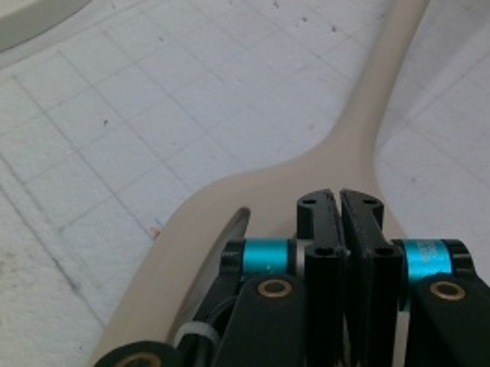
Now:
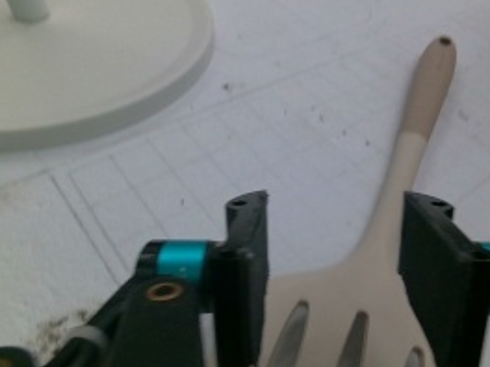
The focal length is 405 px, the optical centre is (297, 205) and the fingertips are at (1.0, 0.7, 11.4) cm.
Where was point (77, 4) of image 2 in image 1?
out of view
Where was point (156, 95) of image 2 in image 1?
out of view
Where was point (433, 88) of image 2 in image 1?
out of view
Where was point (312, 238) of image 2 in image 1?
[267, 149]
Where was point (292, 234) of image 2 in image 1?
[242, 146]
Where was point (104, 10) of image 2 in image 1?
out of view
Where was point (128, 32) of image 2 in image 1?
out of view
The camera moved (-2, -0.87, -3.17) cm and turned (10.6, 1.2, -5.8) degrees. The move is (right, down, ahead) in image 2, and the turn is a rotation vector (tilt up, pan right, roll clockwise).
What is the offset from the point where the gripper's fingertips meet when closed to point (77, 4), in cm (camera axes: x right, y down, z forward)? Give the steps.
Match in image 1: out of view, so can't triangulate
Estimated depth ≈ 25.3 cm
Right of the camera ≈ -13.9 cm
Down from the camera ≈ -12.8 cm
From the fingertips = (right, down, depth) - fingertips = (-13.9, -12.8, 25.3) - (1.0, 0.7, 11.4) = (-14.9, -13.5, 13.9) cm
Would the fingertips close on that exact spot? no
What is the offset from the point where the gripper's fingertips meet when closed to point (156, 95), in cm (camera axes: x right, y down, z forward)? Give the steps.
Match in image 1: out of view, so can't triangulate
Estimated depth ≈ 21.3 cm
Right of the camera = (x - centre x) * depth / focal length = (156 - 297) * 21.3 / 405 = -7.4 cm
Down from the camera = (y - centre y) * depth / focal length = (95 - 205) * 21.3 / 405 = -5.8 cm
From the fingertips = (right, down, depth) - fingertips = (-7.4, -5.8, 21.3) - (1.0, 0.7, 11.4) = (-8.4, -6.5, 9.9) cm
Would the fingertips close on that exact spot? no
